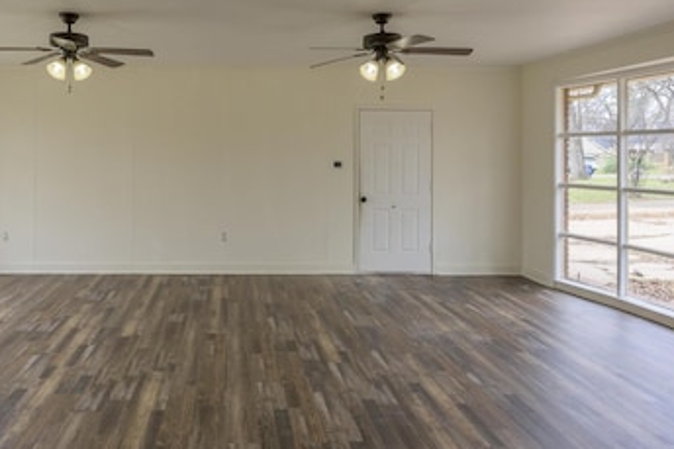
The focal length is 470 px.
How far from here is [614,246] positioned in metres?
6.11

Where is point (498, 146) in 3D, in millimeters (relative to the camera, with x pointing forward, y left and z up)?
(7084, -2100, 1148)

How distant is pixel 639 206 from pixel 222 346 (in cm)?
461

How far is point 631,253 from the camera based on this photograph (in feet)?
19.8

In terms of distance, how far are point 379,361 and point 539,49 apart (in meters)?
4.02

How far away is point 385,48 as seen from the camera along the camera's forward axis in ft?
12.9

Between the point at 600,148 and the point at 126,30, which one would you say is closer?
the point at 126,30

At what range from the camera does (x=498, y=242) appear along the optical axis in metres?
7.29

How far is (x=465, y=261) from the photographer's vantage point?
23.7 feet

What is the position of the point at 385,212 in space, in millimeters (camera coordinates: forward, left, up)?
(6834, -558, 213)

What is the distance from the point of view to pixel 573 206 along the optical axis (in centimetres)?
658

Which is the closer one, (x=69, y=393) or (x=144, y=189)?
(x=69, y=393)

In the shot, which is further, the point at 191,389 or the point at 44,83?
the point at 44,83

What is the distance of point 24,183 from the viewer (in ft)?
18.4

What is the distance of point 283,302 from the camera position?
5.35 meters

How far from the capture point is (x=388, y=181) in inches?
267

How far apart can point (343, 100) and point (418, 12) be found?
267 cm

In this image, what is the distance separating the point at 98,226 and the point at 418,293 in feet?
13.6

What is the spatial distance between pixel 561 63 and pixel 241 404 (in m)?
5.45

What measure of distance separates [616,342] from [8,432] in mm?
4813

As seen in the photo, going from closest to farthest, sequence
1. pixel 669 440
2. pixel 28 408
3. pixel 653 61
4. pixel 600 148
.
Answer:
pixel 28 408, pixel 669 440, pixel 653 61, pixel 600 148

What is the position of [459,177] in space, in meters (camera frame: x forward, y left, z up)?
(7.03, -1.57, 0.71)

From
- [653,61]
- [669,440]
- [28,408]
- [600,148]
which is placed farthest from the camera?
[600,148]
